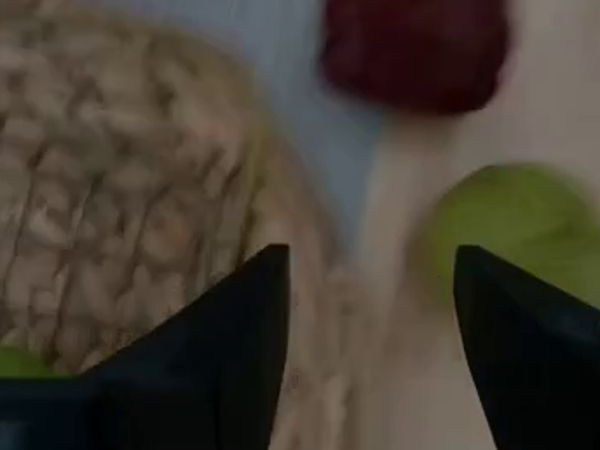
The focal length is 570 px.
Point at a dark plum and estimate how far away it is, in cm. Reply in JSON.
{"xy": [417, 37], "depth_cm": 22.5}
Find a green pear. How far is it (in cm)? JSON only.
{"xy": [534, 236], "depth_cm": 19.7}
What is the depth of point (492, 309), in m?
0.09
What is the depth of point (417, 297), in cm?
26.4
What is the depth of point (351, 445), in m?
0.24
